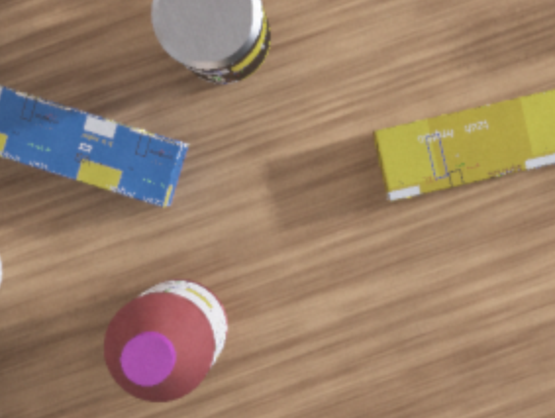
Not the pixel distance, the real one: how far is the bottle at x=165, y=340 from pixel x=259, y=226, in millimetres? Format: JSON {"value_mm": 165}
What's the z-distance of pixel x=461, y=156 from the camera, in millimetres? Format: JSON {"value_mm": 788}
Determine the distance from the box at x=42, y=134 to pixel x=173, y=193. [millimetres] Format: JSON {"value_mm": 99}
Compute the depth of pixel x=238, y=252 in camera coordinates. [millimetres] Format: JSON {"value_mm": 831}
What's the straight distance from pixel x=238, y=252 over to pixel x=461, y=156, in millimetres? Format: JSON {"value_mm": 172}
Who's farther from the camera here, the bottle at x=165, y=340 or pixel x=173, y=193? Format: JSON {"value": "pixel x=173, y=193"}
